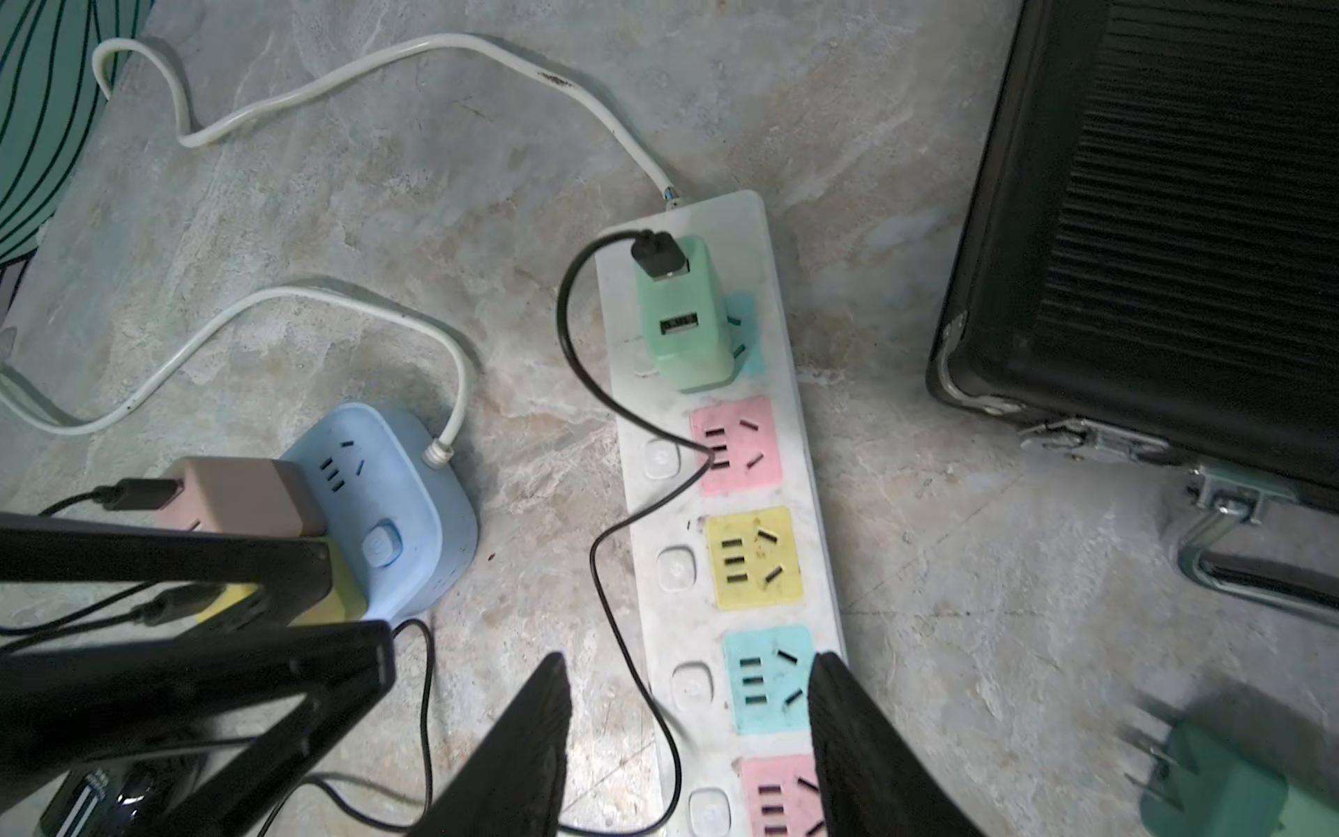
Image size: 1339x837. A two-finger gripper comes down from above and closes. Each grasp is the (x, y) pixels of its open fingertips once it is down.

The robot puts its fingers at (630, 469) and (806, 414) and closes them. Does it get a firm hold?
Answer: No

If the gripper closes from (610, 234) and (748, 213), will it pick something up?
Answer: No

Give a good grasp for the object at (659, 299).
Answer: [[618, 330], [752, 300]]

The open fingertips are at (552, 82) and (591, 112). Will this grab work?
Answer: No

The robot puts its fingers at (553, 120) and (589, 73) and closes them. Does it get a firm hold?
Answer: Yes

